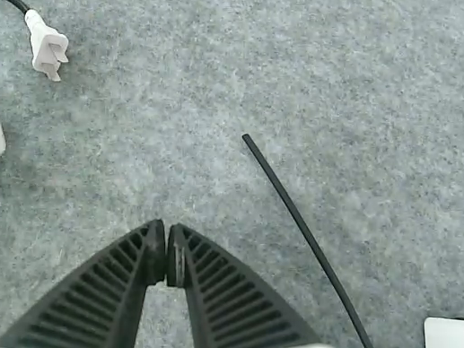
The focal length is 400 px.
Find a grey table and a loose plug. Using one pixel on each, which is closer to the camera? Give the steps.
Grey table: at (260, 56), depth ≈ 26.3 cm
Loose plug: at (48, 47), depth ≈ 22.1 cm
Depths: 22.1 < 26.3
Closer: loose plug
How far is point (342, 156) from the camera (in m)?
0.243
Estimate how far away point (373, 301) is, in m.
0.213
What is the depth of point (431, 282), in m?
0.222
